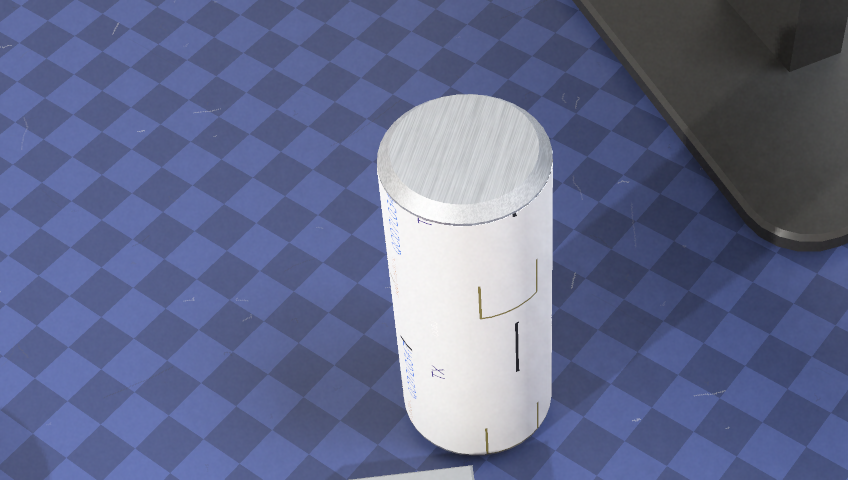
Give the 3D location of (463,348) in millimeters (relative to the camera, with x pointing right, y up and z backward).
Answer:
(13, -35, -523)

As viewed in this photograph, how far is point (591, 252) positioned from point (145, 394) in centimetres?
17.8

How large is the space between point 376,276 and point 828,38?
0.21 metres

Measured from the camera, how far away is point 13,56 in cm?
72.2

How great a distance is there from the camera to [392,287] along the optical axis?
0.53 metres

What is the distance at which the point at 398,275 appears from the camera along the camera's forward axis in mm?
513

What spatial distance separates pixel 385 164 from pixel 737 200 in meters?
0.20

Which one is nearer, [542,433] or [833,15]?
[542,433]

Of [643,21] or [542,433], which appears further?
[643,21]

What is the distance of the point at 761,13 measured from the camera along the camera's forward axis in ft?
2.23

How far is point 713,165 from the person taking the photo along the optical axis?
64.6cm

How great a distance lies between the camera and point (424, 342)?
20.81 inches

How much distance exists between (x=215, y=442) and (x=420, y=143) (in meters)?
0.16

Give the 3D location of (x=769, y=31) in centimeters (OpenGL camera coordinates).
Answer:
(14.4, 8.7, -67.8)

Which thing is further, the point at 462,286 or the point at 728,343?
the point at 728,343

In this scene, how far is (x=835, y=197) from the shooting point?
630mm

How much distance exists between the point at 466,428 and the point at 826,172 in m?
0.19

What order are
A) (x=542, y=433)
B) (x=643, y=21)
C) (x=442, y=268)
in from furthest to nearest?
(x=643, y=21) → (x=542, y=433) → (x=442, y=268)

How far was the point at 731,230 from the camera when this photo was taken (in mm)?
635

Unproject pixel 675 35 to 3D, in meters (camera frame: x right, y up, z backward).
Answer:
(0.107, 0.087, -0.692)

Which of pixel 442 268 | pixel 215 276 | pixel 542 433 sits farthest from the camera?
pixel 215 276

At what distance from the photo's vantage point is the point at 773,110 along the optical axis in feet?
2.17
